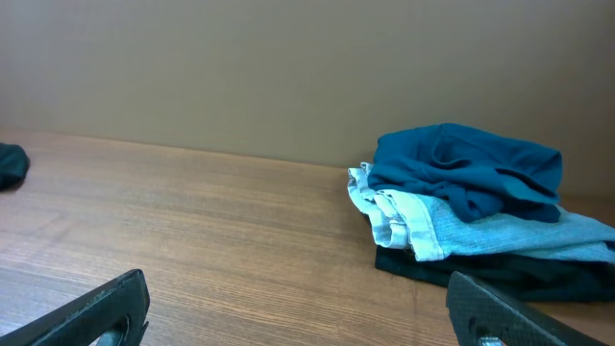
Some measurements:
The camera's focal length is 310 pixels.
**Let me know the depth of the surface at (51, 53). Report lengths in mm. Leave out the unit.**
639

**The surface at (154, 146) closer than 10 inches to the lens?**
no

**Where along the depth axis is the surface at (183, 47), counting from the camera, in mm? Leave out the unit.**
582

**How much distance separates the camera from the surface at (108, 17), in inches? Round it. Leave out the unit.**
23

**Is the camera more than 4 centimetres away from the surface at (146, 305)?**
yes

